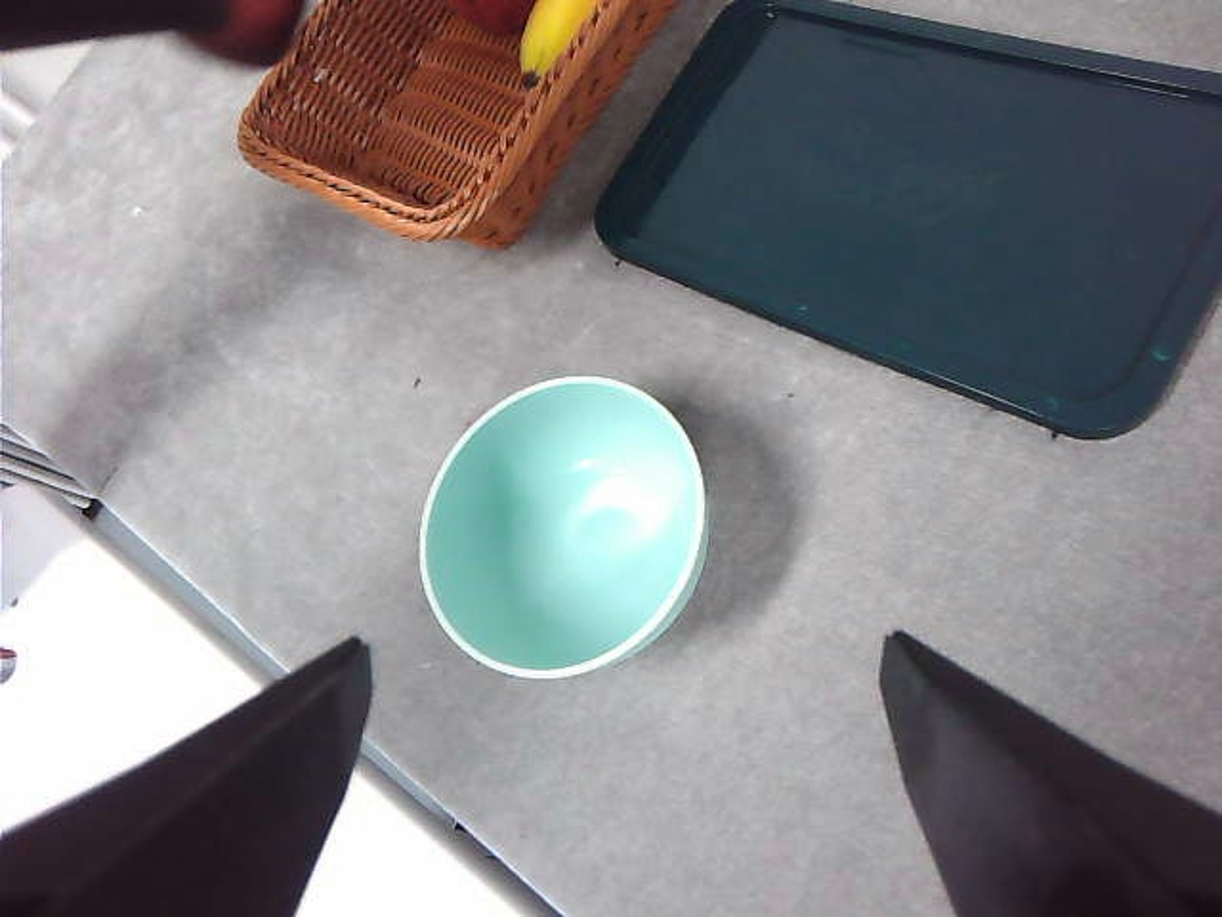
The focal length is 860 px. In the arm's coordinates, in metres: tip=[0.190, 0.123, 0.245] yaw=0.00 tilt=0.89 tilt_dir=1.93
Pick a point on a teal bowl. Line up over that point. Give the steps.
Teal bowl: pixel (562, 526)
Going straight down, the gripper lands at: (867, 789)
Error right in the picture ≈ -0.120 m
Error up in the picture ≈ 0.112 m
Picture right, in the arm's axes = (cos(yaw), sin(yaw)) = (cos(0.00), sin(0.00)) = (1.000, 0.000)
Picture up, in the arm's axes = (-sin(yaw), cos(yaw)) = (0.000, 1.000)
Move = error right · picture right + error up · picture up = -0.120 · (1.000, 0.000) + 0.112 · (0.000, 1.000) = (-0.120, 0.112) m
New position = tip + move = (0.190, 0.123) + (-0.120, 0.112) = (0.070, 0.235) m
Length of the move = √((-0.120)² + 0.112²) = 0.164 m
Lined up already (within 0.02 m)? 0.164 ≥ 0.02, so no
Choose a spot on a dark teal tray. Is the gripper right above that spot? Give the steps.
Dark teal tray: pixel (982, 211)
Going straight down, the gripper lands at: (867, 789)
Error right in the picture ≈ 0.074 m
Error up in the picture ≈ 0.228 m
Picture right, in the arm's axes = (cos(yaw), sin(yaw)) = (cos(0.00), sin(0.00)) = (1.000, 0.000)
Picture up, in the arm's axes = (-sin(yaw), cos(yaw)) = (0.000, 1.000)
Move = error right · picture right + error up · picture up = 0.074 · (1.000, 0.000) + 0.228 · (0.000, 1.000) = (0.074, 0.228) m
New position = tip + move = (0.190, 0.123) + (0.074, 0.228) = (0.264, 0.351) m
Length of the move = √(0.074² + 0.228²) = 0.240 m
Lined up (within 0.02 m)? 0.240 ≥ 0.02, so no
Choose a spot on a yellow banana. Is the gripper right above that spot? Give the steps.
Yellow banana: pixel (541, 52)
Going straight down, the gripper lands at: (867, 789)
Error right in the picture ≈ -0.113 m
Error up in the picture ≈ 0.344 m
Picture right, in the arm's axes = (cos(yaw), sin(yaw)) = (cos(0.00), sin(0.00)) = (1.000, 0.000)
Picture up, in the arm's axes = (-sin(yaw), cos(yaw)) = (0.000, 1.000)
Move = error right · picture right + error up · picture up = -0.113 · (1.000, 0.000) + 0.344 · (0.000, 1.000) = (-0.113, 0.344) m
New position = tip + move = (0.190, 0.123) + (-0.113, 0.344) = (0.077, 0.467) m
Length of the move = √((-0.113)² + 0.344²) = 0.362 m
Lined up (within 0.02 m)? 0.362 ≥ 0.02, so no
